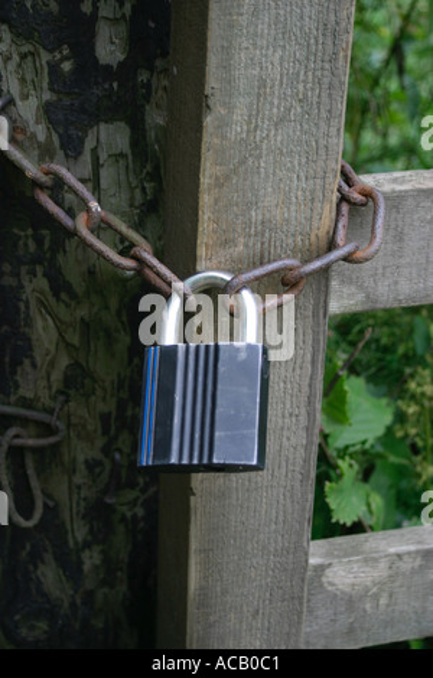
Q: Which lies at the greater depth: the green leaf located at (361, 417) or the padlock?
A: The green leaf.
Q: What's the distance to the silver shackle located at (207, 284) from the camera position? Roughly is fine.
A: 50 cm.
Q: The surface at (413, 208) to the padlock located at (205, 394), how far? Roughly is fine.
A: 13 cm.
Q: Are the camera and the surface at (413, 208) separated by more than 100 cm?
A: No.
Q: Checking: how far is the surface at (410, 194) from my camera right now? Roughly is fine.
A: 54 cm.
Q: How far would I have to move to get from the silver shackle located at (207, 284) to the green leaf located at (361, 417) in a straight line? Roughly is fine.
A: 31 cm.
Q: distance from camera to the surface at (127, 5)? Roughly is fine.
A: 51 cm.
